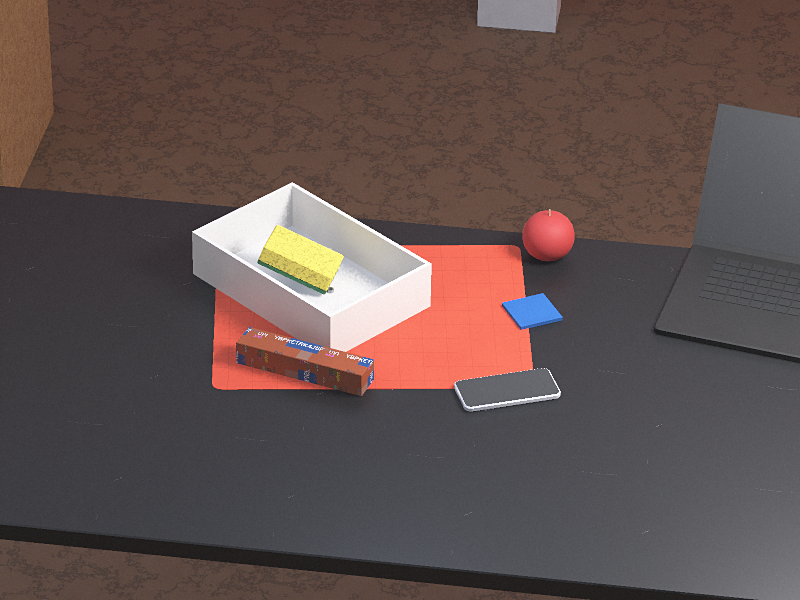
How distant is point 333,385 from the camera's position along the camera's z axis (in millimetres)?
4431

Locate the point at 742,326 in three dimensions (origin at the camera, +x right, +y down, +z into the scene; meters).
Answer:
(0.497, 0.038, 4.557)

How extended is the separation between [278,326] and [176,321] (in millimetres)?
149

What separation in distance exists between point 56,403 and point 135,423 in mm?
122

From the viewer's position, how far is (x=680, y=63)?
22.402ft

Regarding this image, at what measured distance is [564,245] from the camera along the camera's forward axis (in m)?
4.676

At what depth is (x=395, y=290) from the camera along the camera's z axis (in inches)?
178.40

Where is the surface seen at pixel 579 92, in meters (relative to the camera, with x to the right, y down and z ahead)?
(0.384, -0.444, 6.720)

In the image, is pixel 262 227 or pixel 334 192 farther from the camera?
pixel 334 192

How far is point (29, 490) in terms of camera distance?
4.236 meters

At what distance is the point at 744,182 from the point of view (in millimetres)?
4712

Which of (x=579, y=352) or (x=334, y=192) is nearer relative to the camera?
(x=579, y=352)

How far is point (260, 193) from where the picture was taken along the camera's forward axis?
637.2 cm

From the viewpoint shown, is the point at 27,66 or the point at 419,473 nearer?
the point at 419,473

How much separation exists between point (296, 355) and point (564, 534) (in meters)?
0.507

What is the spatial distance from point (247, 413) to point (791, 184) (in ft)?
3.007

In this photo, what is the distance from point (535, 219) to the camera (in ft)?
15.363
